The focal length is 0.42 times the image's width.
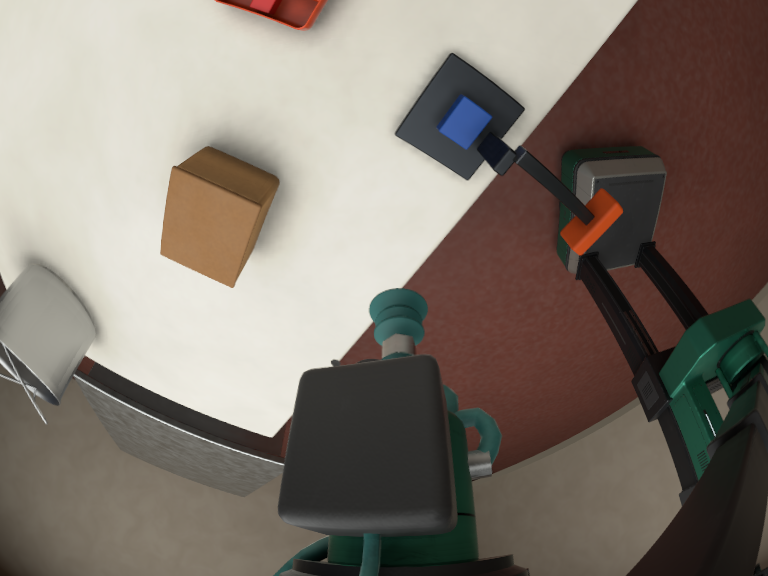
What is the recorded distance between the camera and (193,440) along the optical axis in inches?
44.41

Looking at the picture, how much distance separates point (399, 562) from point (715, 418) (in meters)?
0.989

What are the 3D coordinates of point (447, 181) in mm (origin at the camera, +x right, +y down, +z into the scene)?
(81, -137, 390)

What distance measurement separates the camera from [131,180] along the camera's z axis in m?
0.371

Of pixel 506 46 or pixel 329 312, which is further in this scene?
pixel 329 312

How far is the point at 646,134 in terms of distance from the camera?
1.011 meters

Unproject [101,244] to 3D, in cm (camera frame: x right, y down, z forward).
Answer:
(-54.7, -8.4, 44.6)

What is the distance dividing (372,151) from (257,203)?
151 millimetres

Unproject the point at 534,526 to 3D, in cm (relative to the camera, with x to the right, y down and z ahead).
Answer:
(209.6, 332.2, 324.3)

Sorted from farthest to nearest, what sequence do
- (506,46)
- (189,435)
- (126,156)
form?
(189,435) > (126,156) > (506,46)

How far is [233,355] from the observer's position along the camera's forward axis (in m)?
0.648

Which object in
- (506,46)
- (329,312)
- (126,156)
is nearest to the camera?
(506,46)

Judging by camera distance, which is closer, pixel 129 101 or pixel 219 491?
pixel 129 101

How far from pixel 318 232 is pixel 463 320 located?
59.12 inches

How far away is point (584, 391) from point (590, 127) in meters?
2.392

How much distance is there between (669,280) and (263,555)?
4.840 metres

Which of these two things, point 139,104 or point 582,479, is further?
point 582,479

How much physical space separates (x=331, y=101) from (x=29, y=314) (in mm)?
788

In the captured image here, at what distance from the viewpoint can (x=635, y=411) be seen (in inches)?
112.65

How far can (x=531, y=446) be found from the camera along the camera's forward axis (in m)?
3.354

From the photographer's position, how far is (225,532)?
2878 mm

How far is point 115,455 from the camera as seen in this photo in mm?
2671

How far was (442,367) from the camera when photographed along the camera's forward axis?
2127 millimetres
